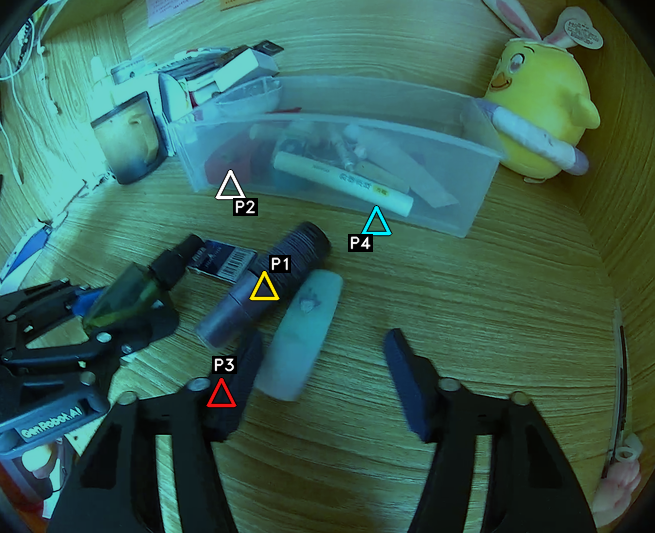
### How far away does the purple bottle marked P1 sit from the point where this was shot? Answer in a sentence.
The purple bottle marked P1 is at a depth of 12.6 cm.

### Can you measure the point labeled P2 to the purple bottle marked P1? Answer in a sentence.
The point labeled P2 and the purple bottle marked P1 sit about 13.2 cm from each other.

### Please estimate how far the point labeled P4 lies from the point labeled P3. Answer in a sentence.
Measured in 3D, the distance from the point labeled P4 to the point labeled P3 is 15.2 cm.

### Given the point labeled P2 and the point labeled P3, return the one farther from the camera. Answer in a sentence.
Out of the point labeled P2 and the point labeled P3, the one further from the camera is the point labeled P2.

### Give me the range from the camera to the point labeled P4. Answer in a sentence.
Seen from the camera, the point labeled P4 lies at a depth of 18.4 cm.

